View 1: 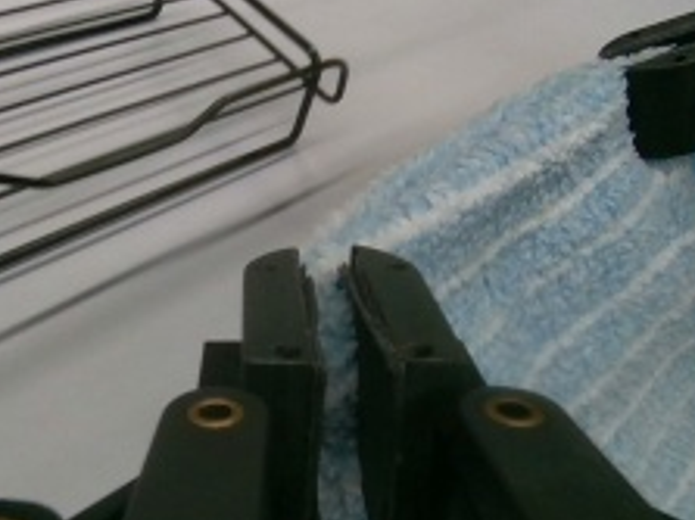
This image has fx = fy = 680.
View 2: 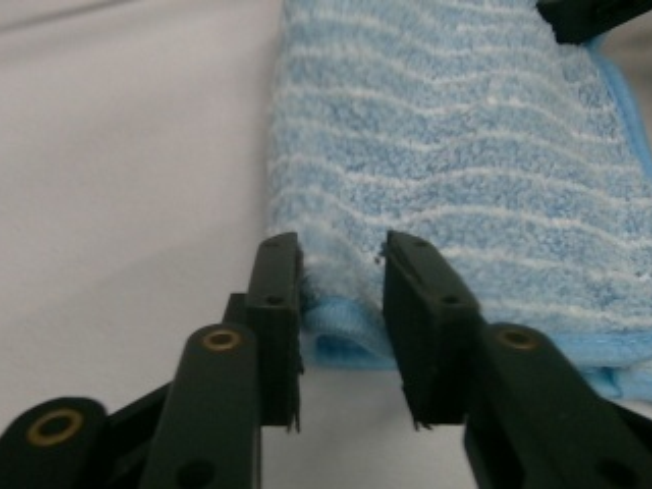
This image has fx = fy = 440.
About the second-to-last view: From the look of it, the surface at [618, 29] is 17.4 inches from the camera.
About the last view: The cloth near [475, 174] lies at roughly 6.2 inches from the camera.
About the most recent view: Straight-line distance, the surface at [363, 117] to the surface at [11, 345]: 5.1 inches.
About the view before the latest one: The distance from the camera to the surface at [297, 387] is 3.0 inches.
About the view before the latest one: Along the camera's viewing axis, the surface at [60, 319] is 8.2 inches out.
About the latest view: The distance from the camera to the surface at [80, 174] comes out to 5.5 inches.
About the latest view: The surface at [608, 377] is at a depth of 5.6 inches.
